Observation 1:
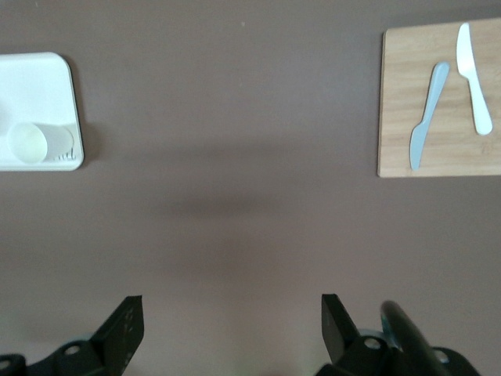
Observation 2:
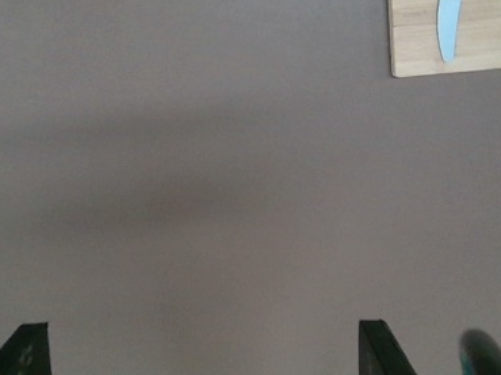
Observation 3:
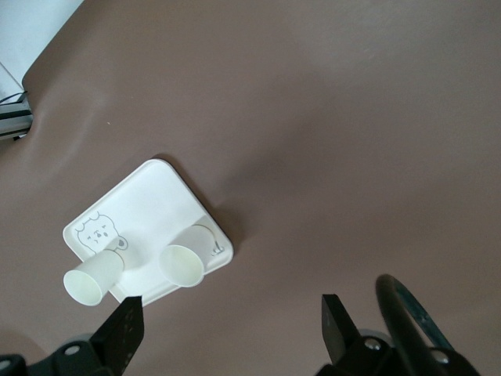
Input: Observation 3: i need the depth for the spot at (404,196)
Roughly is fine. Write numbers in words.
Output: Four hundred twenty-four millimetres.
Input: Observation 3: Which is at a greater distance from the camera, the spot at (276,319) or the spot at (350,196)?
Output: The spot at (276,319).
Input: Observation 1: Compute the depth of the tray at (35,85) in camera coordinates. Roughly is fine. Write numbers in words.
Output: Five hundred eighty-three millimetres.
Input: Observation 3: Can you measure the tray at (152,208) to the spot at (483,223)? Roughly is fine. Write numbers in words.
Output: Five hundred five millimetres.
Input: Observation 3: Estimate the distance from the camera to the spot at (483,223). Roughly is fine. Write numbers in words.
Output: Four hundred twelve millimetres.
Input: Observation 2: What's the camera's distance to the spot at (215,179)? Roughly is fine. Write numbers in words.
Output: Six hundred twenty-one millimetres.
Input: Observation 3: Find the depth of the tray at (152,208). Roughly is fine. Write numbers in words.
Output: Five hundred twenty-nine millimetres.
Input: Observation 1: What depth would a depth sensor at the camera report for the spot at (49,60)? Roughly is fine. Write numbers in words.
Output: Five hundred sixty-three millimetres.
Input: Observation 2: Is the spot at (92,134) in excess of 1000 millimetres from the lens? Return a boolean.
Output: False
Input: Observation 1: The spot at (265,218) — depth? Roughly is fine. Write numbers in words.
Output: Five hundred ninety millimetres.
